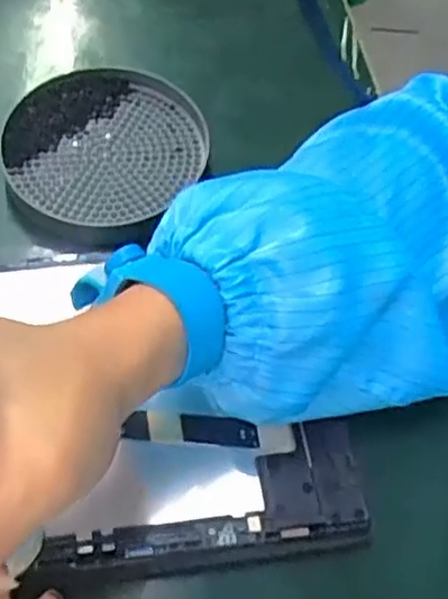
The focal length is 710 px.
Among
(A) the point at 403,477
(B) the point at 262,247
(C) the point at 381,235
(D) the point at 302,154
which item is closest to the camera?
(B) the point at 262,247

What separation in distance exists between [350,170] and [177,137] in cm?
13.7

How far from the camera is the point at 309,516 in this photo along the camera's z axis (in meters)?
0.301

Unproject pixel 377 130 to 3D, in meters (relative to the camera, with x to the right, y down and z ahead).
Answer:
(0.065, -0.071, 0.311)

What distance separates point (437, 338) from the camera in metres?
0.300

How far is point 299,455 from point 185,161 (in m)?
0.176

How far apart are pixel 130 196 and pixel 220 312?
154 mm

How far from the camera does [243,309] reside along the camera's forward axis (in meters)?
0.249

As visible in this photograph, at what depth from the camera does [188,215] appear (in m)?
0.265

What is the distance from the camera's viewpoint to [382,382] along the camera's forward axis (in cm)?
30.6

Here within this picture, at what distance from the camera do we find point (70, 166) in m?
0.387

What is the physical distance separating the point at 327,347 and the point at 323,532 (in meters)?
0.088

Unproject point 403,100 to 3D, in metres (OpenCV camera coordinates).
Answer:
(0.074, -0.082, 0.305)

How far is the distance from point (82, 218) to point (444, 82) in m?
0.187

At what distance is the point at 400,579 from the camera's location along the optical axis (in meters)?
0.349

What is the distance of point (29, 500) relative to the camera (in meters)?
0.164

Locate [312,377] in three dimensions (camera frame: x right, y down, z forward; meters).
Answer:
(0.033, 0.029, 0.268)

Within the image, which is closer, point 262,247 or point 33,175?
point 262,247

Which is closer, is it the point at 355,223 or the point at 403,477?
the point at 355,223

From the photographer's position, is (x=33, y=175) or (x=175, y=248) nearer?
(x=175, y=248)

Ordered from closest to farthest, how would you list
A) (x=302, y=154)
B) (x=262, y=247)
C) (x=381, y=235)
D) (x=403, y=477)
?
(x=262, y=247) < (x=381, y=235) < (x=302, y=154) < (x=403, y=477)

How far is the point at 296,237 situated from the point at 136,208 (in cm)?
14.3

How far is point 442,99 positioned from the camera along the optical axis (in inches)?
12.76
